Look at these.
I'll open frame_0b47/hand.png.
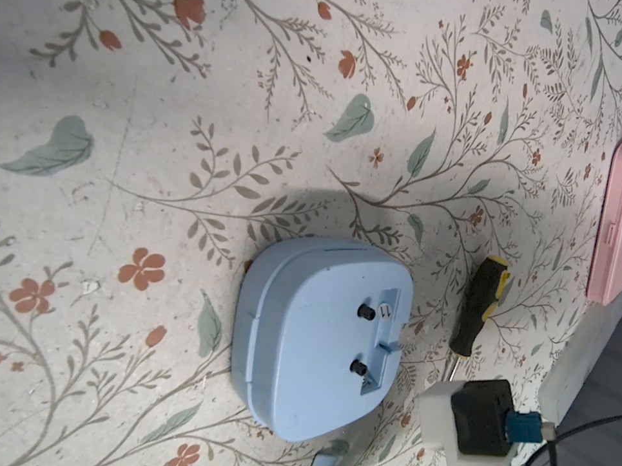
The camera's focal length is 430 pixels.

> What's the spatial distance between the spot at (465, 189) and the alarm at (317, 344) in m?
~0.170 metres
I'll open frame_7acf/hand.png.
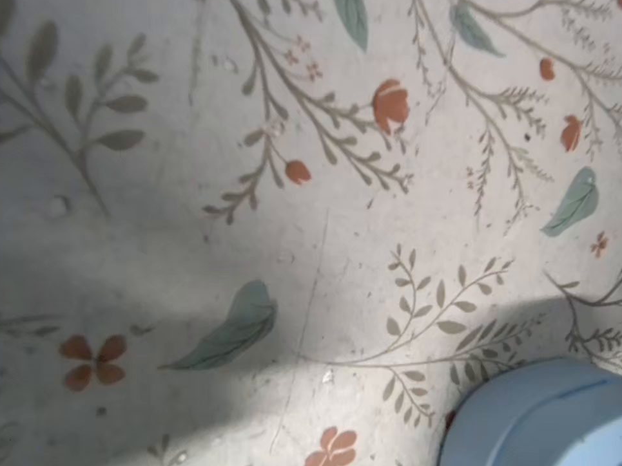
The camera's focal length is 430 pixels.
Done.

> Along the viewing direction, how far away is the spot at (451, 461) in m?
~0.134 metres
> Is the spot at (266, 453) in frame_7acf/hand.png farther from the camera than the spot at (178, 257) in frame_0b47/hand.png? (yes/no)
No
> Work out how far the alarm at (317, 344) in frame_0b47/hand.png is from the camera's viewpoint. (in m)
~0.196 metres
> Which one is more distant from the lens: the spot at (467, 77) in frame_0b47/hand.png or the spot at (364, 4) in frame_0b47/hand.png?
The spot at (467, 77) in frame_0b47/hand.png
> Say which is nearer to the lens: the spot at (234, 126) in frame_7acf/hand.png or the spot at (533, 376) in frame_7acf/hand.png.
The spot at (234, 126) in frame_7acf/hand.png
